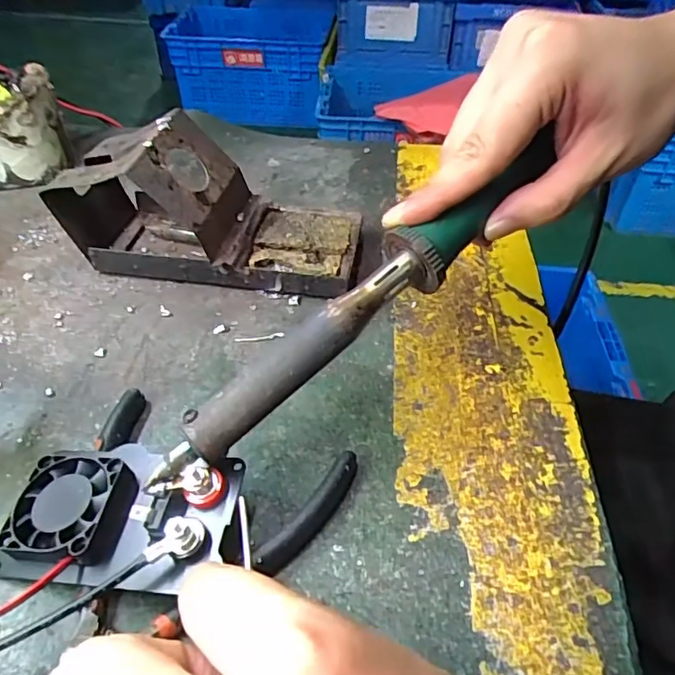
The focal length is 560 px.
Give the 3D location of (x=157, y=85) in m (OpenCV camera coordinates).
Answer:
(-0.805, -1.129, 2.509)

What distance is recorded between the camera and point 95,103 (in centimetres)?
242.5

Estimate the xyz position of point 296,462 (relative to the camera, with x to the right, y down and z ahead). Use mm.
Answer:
(-19, 58, 259)

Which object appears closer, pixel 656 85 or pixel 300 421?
pixel 656 85

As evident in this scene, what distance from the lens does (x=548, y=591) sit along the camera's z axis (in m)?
0.217

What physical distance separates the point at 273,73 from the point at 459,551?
199.4 cm

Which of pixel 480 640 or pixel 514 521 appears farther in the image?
pixel 514 521

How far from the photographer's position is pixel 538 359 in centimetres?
30.5

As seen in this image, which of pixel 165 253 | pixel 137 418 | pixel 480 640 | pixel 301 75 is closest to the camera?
pixel 480 640

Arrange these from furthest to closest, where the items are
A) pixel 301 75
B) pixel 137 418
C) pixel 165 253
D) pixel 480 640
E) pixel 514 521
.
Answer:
pixel 301 75, pixel 165 253, pixel 137 418, pixel 514 521, pixel 480 640

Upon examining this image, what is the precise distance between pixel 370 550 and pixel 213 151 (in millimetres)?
242

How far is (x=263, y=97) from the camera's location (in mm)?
2009

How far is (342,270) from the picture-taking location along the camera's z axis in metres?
0.340

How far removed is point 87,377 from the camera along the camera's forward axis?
293 millimetres

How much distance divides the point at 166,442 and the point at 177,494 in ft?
0.178

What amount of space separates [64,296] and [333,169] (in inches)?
8.97

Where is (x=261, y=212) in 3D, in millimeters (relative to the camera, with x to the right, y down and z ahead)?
(-51, -83, 374)

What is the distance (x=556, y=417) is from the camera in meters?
0.277

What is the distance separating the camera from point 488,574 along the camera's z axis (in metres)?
0.222

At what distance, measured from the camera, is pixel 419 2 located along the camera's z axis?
1.601 metres

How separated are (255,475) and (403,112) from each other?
141.3cm

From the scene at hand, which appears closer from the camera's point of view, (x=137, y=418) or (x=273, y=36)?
(x=137, y=418)

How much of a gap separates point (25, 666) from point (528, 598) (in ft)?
0.602
